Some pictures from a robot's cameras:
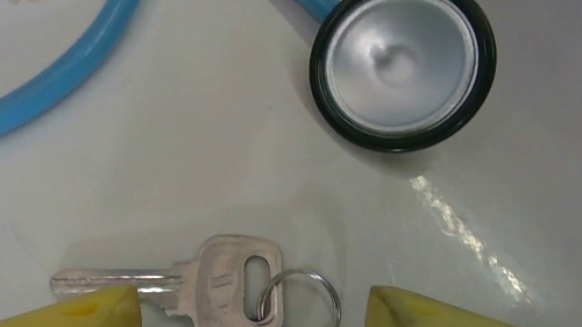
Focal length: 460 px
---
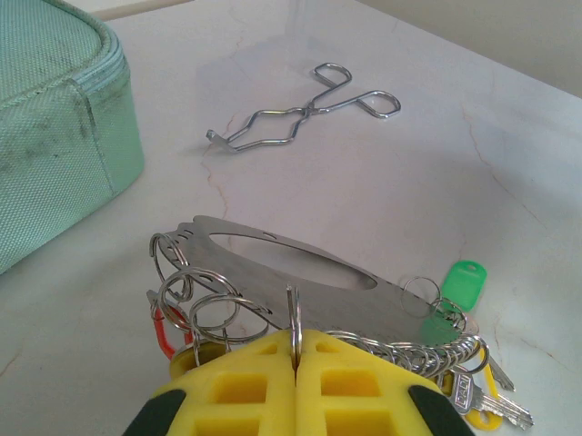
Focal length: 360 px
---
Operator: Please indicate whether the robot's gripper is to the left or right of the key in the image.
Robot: Left
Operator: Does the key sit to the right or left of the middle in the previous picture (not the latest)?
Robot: Left
